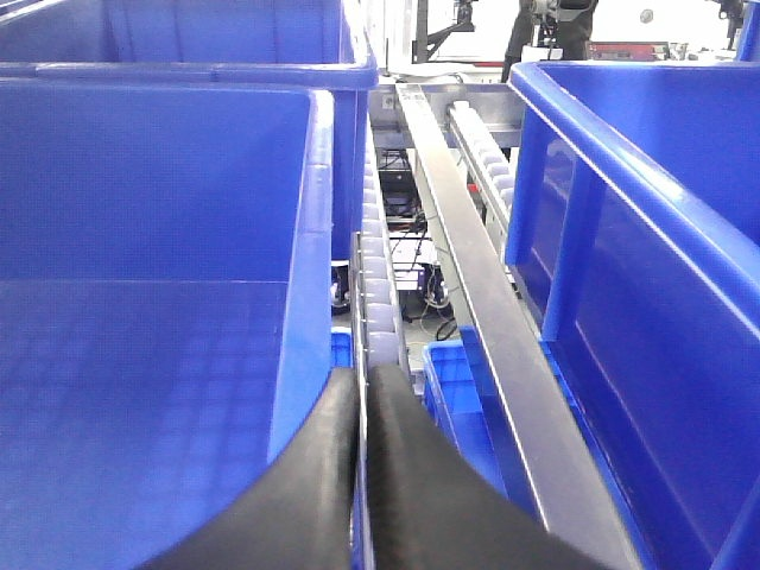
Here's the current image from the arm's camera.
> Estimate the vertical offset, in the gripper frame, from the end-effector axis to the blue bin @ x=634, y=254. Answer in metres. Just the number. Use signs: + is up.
-0.037
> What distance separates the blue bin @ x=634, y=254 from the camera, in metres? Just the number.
0.303
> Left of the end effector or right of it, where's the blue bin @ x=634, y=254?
right
